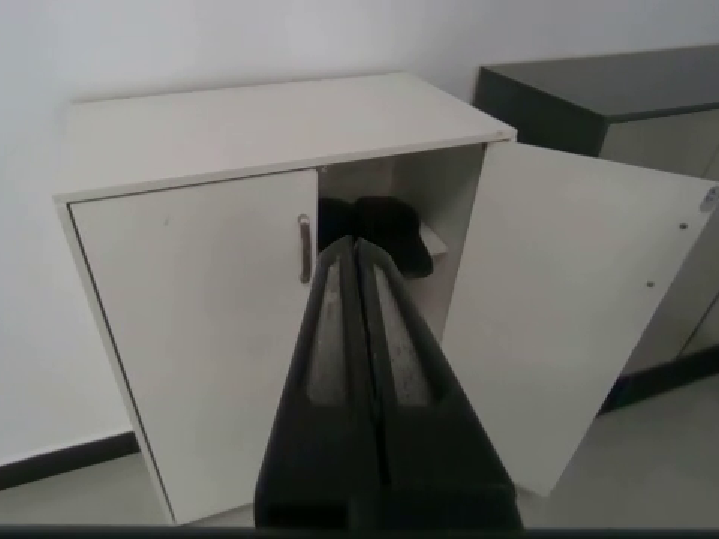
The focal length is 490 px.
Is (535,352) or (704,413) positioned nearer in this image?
(535,352)

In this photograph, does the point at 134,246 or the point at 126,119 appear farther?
the point at 126,119

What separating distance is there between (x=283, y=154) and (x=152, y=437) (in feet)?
1.30

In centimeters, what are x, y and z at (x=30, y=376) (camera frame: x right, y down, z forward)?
(-56.3, 18.4, 79.3)

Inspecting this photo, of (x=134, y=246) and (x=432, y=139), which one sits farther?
(x=432, y=139)

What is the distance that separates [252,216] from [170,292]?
0.12m

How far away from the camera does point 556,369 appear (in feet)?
2.38

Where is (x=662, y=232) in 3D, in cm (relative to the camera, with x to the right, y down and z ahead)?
(32.3, -3.9, 56.0)

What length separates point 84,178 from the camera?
406 mm

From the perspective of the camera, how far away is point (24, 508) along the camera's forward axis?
875 mm

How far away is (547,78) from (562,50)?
0.489 ft

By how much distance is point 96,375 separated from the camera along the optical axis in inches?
33.32

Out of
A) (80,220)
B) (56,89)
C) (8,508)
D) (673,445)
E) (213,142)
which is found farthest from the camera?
(673,445)

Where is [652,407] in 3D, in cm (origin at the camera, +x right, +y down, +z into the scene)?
(69.8, 33.4, 124.5)

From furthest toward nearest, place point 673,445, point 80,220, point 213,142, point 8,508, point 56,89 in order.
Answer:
point 673,445 > point 8,508 > point 56,89 > point 213,142 > point 80,220

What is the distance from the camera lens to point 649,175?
53.5cm

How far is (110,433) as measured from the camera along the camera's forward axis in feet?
3.07

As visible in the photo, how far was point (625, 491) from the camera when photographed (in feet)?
3.54

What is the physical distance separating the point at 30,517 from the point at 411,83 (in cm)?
99.5

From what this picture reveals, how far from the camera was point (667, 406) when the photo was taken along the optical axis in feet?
4.10

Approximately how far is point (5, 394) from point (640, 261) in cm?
97.4

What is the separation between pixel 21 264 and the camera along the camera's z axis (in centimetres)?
68.2

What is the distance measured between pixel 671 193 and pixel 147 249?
528mm
